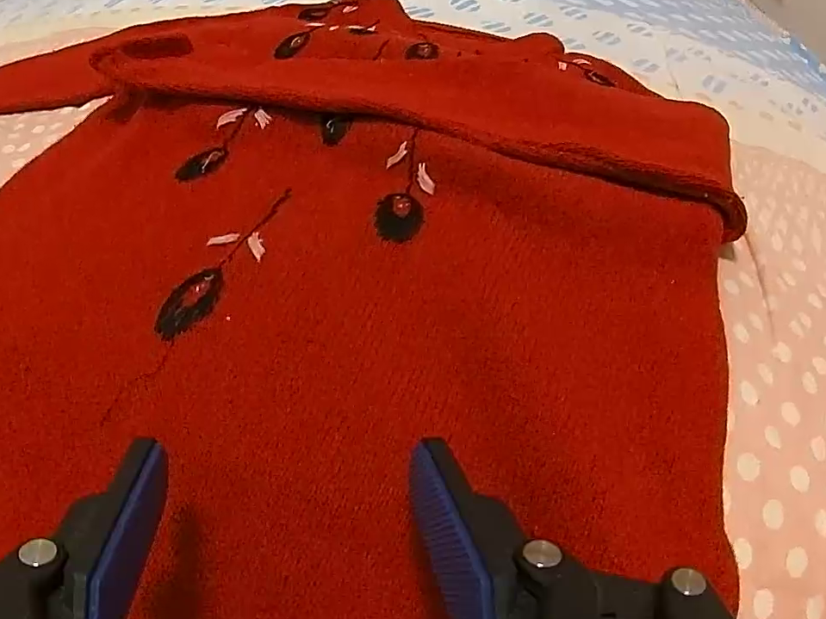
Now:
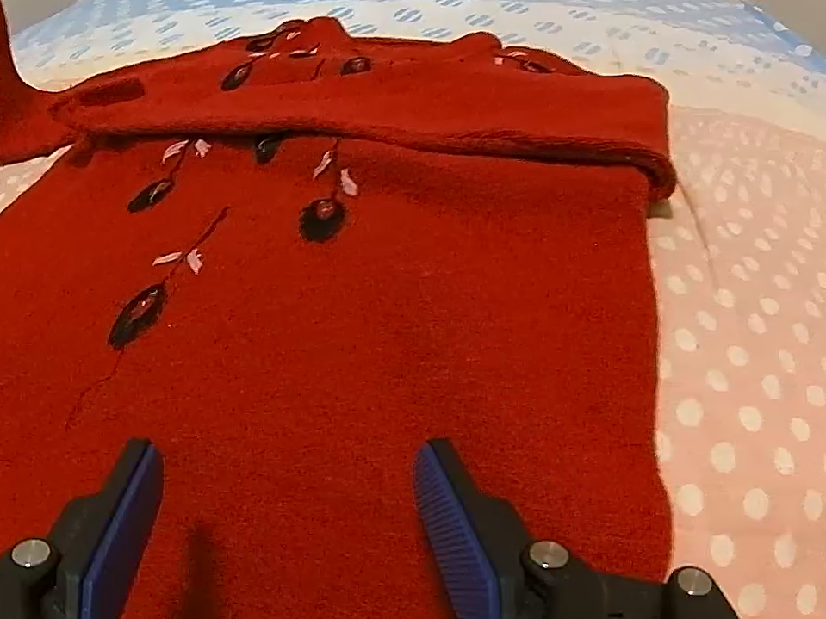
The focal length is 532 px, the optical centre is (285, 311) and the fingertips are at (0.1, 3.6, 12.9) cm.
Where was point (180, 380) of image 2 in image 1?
[237, 383]
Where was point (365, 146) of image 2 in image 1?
[443, 141]
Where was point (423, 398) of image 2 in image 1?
[490, 428]
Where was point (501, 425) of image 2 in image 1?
[570, 467]
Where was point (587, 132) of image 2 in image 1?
[664, 160]
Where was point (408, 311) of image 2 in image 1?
[482, 330]
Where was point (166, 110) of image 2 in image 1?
[219, 73]
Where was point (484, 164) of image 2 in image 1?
[563, 179]
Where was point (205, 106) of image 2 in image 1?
[262, 74]
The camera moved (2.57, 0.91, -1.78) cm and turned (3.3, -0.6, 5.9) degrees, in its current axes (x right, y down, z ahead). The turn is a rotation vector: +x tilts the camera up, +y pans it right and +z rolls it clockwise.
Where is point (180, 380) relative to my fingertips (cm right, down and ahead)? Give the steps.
Match in image 1: (237, 383)
Lens distortion: small
Without the rotation = (237, 383) rotated by (-3.3, 0.6, -5.9) degrees = (251, 419)
Disparity in x = 251 − 180 = 71 px
Pixels from centre = 251 − 285 = -34 px
Depth = (focal length × move right − pixels from centre × move ahead) ÷ disparity = (532 × 2.57 − (-34) × (-1.78)) ÷ 71 = (1367.24 − 60.52) ÷ 71 = 1306.72 ÷ 71 = 18.4 cm
Right of the camera = (x − centre x) × depth ÷ focal length = (180 − 285) × 18.4 ÷ 532 = -3.6 cm
Down from the camera = (y − centre y) × depth ÷ focal length = (380 − 311) × 18.4 ÷ 532 = 2.4 cm
Offset = (right, down, depth) − fingertips = (-3.6, 2.4, 18.4) − (0.1, 3.6, 12.9) = (-3.7, -1.2, 5.5) cm
Would closing now pinch that exact spot? no
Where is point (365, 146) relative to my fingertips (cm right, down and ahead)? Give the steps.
Match in image 1: (443, 141)
Lens distortion: too large to triangulate
Depth by eye ≈ 23.2 cm
Right of the camera ≈ 3.7 cm
Down from the camera ≈ -7.5 cm
Offset = (right, down, depth) − fingertips = (3.7, -7.5, 23.2) − (0.1, 3.6, 12.9) = (3.6, -11.1, 10.3) cm
Would closing now pinch that exact spot? no
